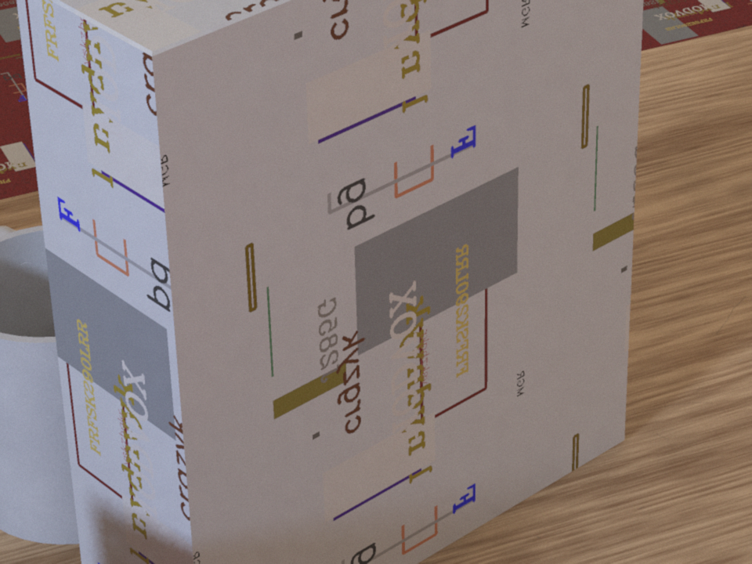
The spot at [642, 340] or the spot at [81, 113]: which one is farther away from the camera? the spot at [642, 340]
Looking at this photo, what's the depth of the spot at [493, 418]? Give it in cm. ~73.6 centimeters
What's the depth to the spot at [27, 408]? Give it in cm. ~72.4 centimeters
